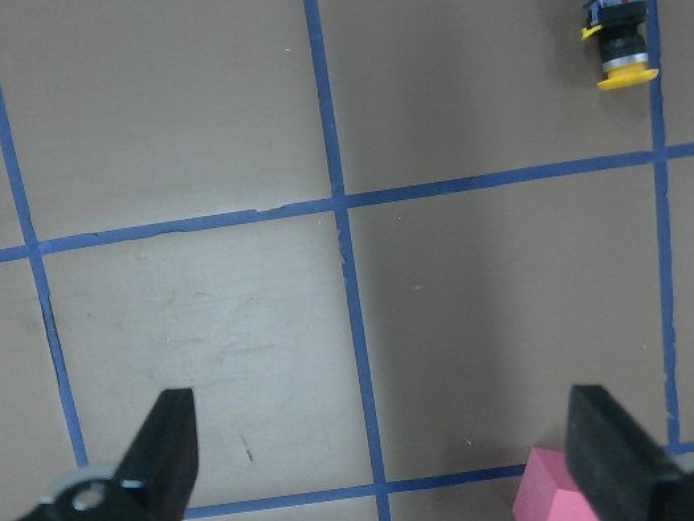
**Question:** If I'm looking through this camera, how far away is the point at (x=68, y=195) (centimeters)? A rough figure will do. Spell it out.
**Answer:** Forty-six centimetres

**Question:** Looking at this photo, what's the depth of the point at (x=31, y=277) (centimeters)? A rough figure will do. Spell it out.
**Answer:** Forty-seven centimetres

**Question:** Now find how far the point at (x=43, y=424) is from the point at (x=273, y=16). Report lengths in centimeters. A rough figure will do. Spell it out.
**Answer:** Thirty-seven centimetres

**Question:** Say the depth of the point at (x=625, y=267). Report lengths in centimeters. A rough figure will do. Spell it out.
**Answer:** Forty-seven centimetres

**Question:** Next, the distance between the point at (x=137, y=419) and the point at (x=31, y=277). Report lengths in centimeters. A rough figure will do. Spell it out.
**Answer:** Fourteen centimetres

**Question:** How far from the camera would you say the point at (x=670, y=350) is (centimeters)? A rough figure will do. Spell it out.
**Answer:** Forty-nine centimetres

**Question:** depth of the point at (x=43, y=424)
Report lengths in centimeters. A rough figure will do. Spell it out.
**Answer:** Fifty centimetres

